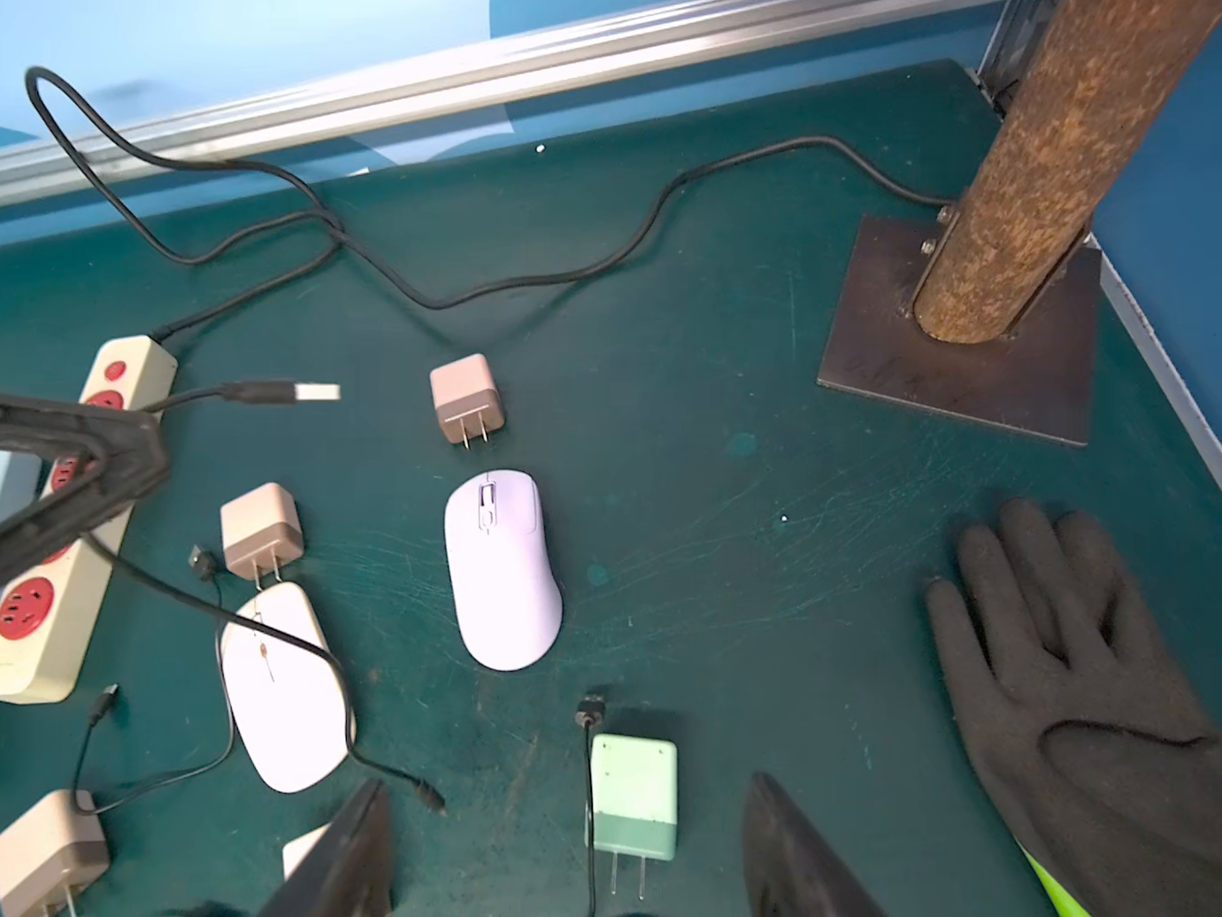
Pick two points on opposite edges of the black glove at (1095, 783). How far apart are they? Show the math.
True size ≈ 10.4 cm
Edges: (1015, 837), (1203, 713)
Apparent size = sqrt((1203 - 1015)^2 + (837 - 713)^2) = 225 px
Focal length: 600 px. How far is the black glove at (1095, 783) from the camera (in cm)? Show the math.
Depth = focal length * true size / apparent size = 600 * 10.4 / 225 = 27.7 cm
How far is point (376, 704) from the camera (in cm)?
34.6
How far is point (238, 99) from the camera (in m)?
0.50
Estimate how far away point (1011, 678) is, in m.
0.28
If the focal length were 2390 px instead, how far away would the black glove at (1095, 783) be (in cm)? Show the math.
Depth = focal length * true size / apparent size = 2390 * 10.4 / 225 = 110.5 cm
